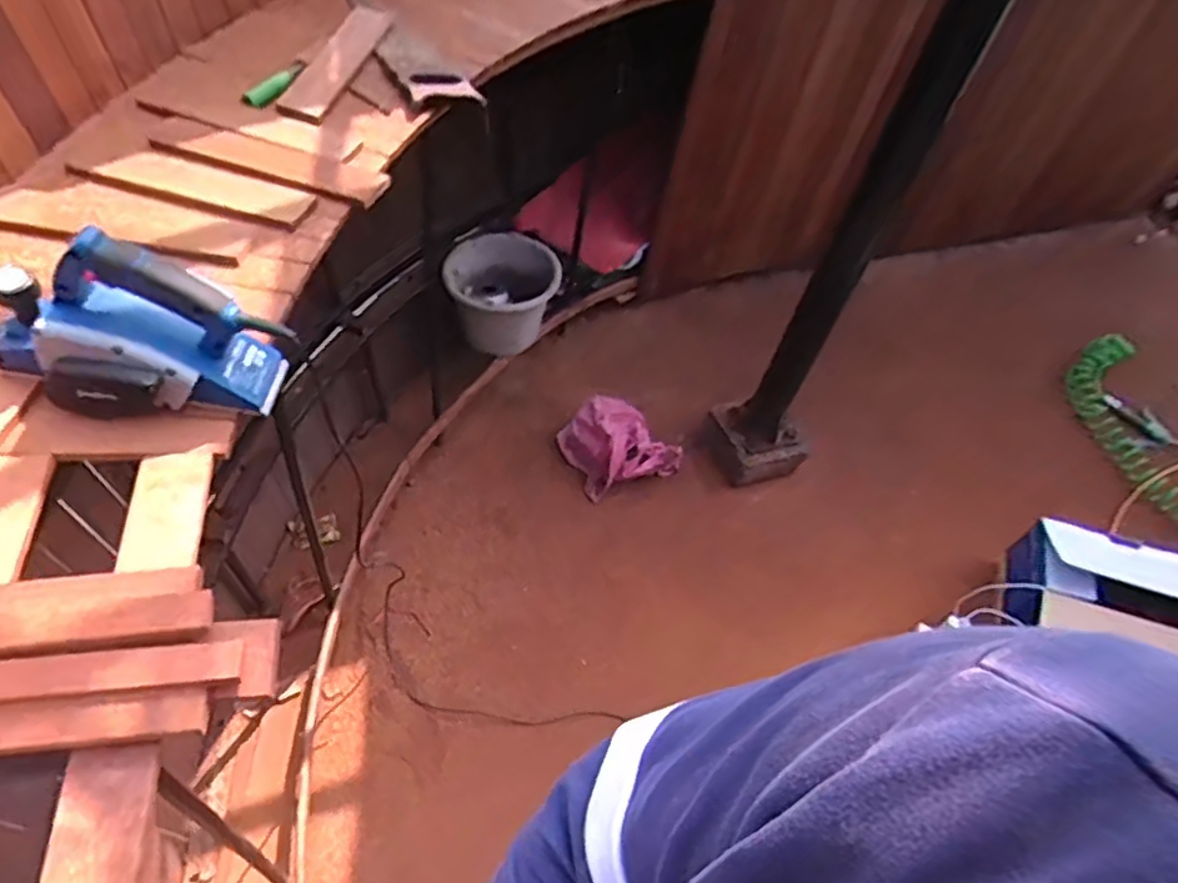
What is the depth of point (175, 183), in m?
0.92
